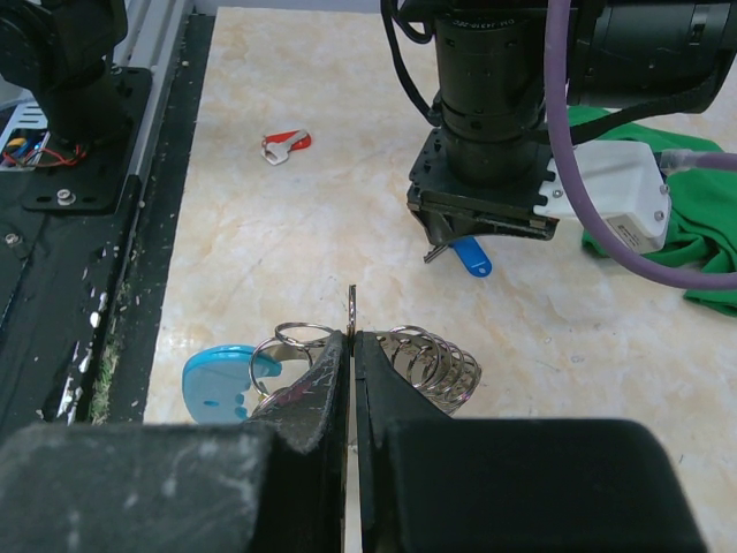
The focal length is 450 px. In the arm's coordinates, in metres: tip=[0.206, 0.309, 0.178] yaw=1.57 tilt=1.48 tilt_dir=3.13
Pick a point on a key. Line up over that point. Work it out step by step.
Key: at (274, 152)
Spot straight below the gripper: (328, 461)
Offset right in the picture ~ -0.064 m
Offset up in the picture ~ 0.277 m
Picture right, in the arm's axes = (cos(yaw), sin(yaw)) = (cos(1.57), sin(1.57)) = (0.001, 1.000)
Picture up, in the arm's axes = (-sin(yaw), cos(yaw)) = (-1.000, 0.001)
Move = offset right * picture right + offset up * picture up = -0.064 * (0.001, 1.000) + 0.277 * (-1.000, 0.001) = (-0.277, -0.064) m
Target = tip + move = (0.206, 0.309) + (-0.277, -0.064) = (-0.071, 0.245) m
Distance to move = sqrt((-0.277)**2 + (-0.064)**2) = 0.284 m
Lined up to begin with (within 0.02 m)? 0.284 >= 0.02, so no
